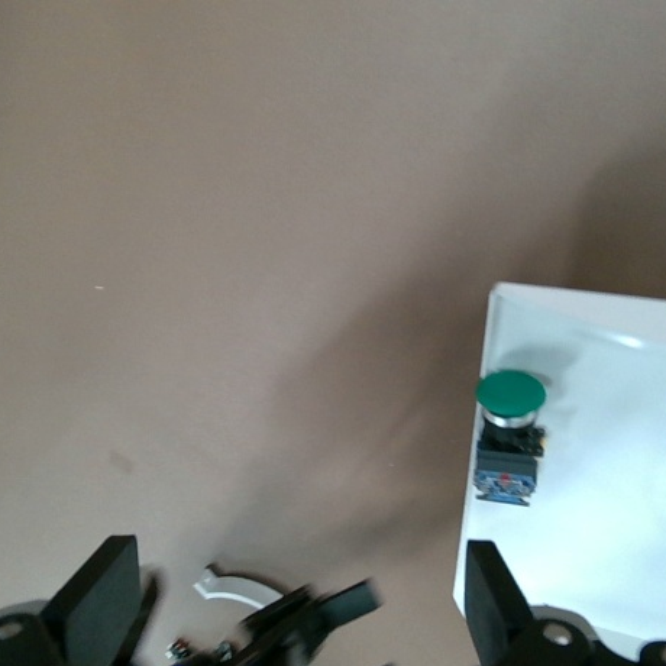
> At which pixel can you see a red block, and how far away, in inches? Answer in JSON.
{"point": null, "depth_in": null}
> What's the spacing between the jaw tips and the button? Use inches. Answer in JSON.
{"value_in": 7.2}
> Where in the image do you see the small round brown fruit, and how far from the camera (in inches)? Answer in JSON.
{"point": null, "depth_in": null}
